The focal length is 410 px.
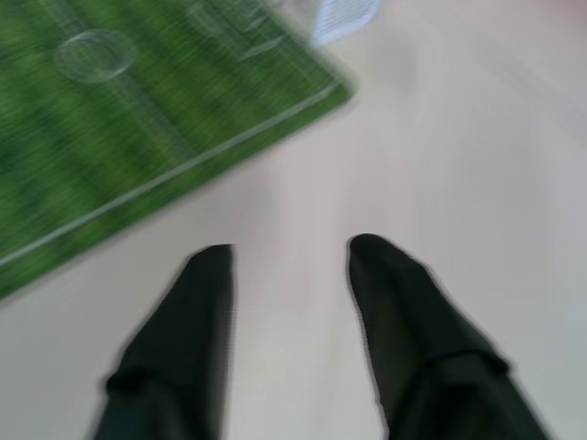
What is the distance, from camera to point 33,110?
0.206m

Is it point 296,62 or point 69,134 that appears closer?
point 69,134

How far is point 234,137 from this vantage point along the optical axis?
0.227 m

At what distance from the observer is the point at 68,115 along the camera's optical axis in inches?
8.22

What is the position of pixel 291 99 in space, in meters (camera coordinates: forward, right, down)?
(0.252, -0.001, -0.075)

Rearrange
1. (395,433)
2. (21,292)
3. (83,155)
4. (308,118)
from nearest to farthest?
1. (395,433)
2. (21,292)
3. (83,155)
4. (308,118)

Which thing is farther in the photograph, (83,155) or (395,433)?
(83,155)

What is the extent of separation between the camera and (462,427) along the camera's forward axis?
6.2cm

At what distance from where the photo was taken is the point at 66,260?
171mm

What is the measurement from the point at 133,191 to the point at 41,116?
0.223 ft

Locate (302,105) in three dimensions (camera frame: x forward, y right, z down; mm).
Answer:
(251, 5, -71)

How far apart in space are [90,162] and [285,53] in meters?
0.146

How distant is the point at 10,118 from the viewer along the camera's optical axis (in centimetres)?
20.0

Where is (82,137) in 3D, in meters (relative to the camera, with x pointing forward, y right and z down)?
(0.204, -0.110, -0.043)

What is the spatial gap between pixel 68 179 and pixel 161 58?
10.1 centimetres

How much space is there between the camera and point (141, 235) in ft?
0.607

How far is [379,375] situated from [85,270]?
141 mm

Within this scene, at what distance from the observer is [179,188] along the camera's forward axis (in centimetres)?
20.2

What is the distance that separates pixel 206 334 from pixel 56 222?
0.487 ft

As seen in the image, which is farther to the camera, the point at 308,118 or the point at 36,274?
the point at 308,118

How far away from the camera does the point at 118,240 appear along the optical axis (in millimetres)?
181

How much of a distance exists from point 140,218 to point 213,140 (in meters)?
0.061

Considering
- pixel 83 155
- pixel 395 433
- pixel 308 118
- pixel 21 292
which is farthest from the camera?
pixel 308 118
